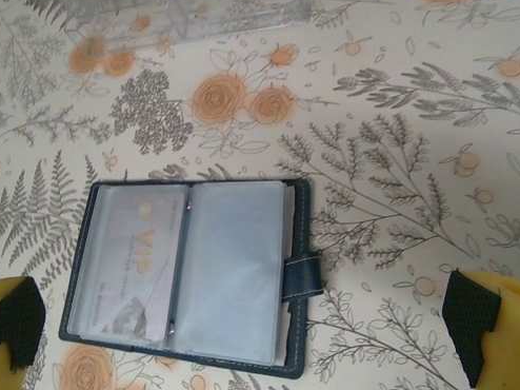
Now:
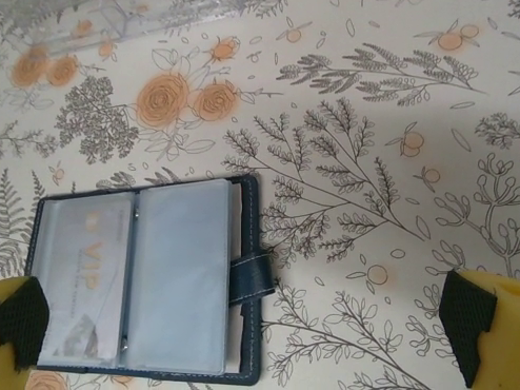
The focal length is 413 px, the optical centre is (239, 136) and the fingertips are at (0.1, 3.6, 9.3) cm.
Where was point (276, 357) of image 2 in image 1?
[320, 355]
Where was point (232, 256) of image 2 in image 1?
[284, 256]
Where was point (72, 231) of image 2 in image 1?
[124, 217]
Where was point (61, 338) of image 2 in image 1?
[111, 317]
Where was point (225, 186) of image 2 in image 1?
[281, 188]
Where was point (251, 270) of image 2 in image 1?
[302, 270]
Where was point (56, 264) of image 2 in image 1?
[108, 246]
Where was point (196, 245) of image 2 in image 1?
[249, 241]
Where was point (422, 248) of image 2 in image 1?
[471, 265]
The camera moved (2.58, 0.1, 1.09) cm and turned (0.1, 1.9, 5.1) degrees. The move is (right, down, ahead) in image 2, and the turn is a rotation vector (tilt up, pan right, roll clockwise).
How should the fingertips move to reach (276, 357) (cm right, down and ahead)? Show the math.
Same point in image 1: (320, 355)
Lens distortion: small
With the camera's turn undone = (320, 355) rotated by (-0.1, -1.9, -5.1) degrees = (325, 347)
Parallax in x = 325 - 276 = 49 px
Pixels from centre = 325 - 239 = 86 px
Depth = (focal length · move right - pixels from centre · move ahead) / parallax = (413 · 2.58 - 86 · 1.09) / 49 = (1065.54 - 93.74) / 49 = 971.8 / 49 = 19.8 cm
Right of the camera = (x - centre x) · depth / focal length = (276 - 239) · 19.8 / 413 = 1.8 cm
Down from the camera = (y - centre y) · depth / focal length = (357 - 136) · 19.8 / 413 = 10.6 cm
From the fingertips = (right, down, depth) - fingertips = (1.8, 10.6, 19.8) - (0.1, 3.6, 9.3) = (1.7, 7.0, 10.5) cm
Between the fingers? no
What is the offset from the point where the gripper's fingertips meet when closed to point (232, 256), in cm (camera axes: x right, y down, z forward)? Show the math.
Same point in image 1: (284, 256)
Lens distortion: small
With the camera's turn undone = (284, 256) rotated by (-0.1, -1.9, -5.1) degrees = (281, 253)
Parallax in x = 281 - 232 = 49 px
Pixels from centre = 281 - 239 = 42 px
Depth = (focal length · move right - pixels from centre · move ahead) / parallax = (413 · 2.58 - 42 · 1.09) / 49 = (1065.54 - 45.78) / 49 = 1019.76 / 49 = 20.8 cm
Right of the camera = (x - centre x) · depth / focal length = (232 - 239) · 20.8 / 413 = -0.4 cm
Down from the camera = (y - centre y) · depth / focal length = (256 - 136) · 20.8 / 413 = 6.0 cm
From the fingertips = (right, down, depth) - fingertips = (-0.4, 6.0, 20.8) - (0.1, 3.6, 9.3) = (-0.5, 2.4, 11.5) cm
Between the fingers? no
